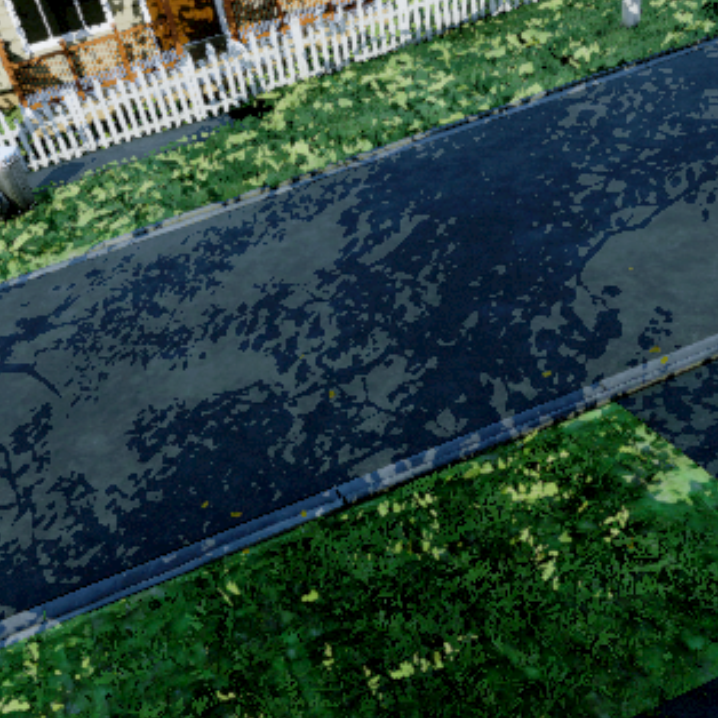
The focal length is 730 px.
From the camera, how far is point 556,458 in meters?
6.48

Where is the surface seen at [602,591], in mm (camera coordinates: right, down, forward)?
(1770, 1716, 5199)

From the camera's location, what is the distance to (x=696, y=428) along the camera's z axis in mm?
6559

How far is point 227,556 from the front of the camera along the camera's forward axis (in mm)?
6181

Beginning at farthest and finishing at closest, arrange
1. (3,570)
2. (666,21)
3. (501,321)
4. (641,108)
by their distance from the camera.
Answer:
(666,21)
(641,108)
(501,321)
(3,570)

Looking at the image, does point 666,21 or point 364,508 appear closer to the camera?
point 364,508

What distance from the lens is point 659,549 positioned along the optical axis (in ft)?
18.0

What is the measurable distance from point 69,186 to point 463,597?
11108mm

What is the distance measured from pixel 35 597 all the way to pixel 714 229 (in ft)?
27.8

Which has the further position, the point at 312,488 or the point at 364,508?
the point at 312,488

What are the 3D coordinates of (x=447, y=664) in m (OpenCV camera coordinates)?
(0.61, 2.15, 4.84)

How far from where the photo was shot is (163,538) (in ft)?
21.2

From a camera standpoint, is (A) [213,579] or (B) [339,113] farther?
(B) [339,113]

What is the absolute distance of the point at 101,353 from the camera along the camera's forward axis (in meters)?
9.19

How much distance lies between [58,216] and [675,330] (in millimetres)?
9757

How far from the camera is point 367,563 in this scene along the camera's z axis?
5.81 m

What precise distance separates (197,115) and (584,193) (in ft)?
27.1

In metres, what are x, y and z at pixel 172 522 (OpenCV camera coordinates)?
(-1.76, 1.55, 6.61)

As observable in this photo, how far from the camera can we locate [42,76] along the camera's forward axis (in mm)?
15505

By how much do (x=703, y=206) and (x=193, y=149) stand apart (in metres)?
8.37

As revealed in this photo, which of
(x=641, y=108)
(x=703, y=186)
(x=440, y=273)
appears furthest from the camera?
(x=641, y=108)

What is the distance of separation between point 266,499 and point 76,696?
7.79 feet

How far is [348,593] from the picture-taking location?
18.4 feet
